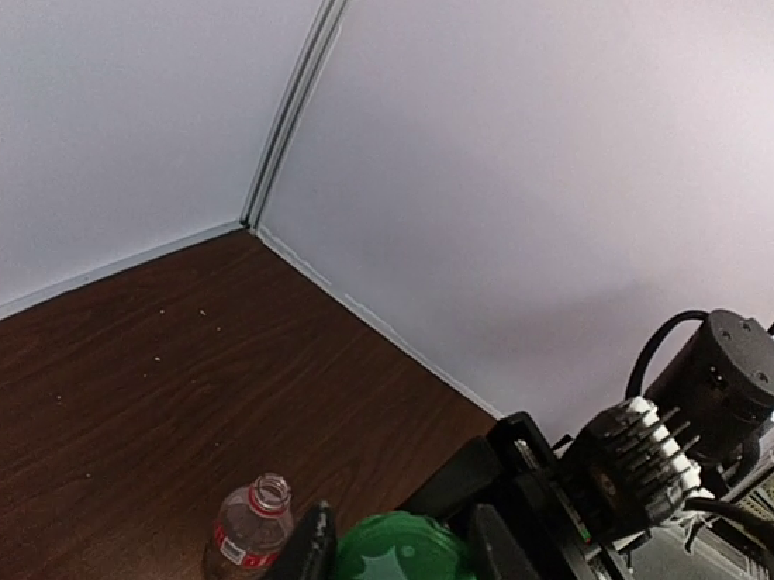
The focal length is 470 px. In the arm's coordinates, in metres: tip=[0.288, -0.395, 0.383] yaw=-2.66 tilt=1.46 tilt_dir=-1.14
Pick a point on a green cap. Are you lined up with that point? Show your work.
Green cap: at (398, 559)
Spot straight below the gripper: (401, 527)
Offset right in the picture: about -0.004 m
Offset up in the picture: about -0.012 m
Picture right, in the arm's axes = (cos(yaw), sin(yaw)) = (cos(-2.66), sin(-2.66)) = (-0.886, -0.463)
Picture up, in the arm's axes = (-sin(yaw), cos(yaw)) = (0.463, -0.886)
Move = offset right * picture right + offset up * picture up = -0.004 * (-0.886, -0.463) + (-0.012) * (0.463, -0.886) = (-0.002, 0.012) m
Goal = tip + move = (0.288, -0.395) + (-0.002, 0.012) = (0.286, -0.383) m
Distance to move = sqrt((-0.002)^2 + 0.012^2) = 0.012 m
Lined up (within 0.02 m)? 0.012 < 0.02, so yes
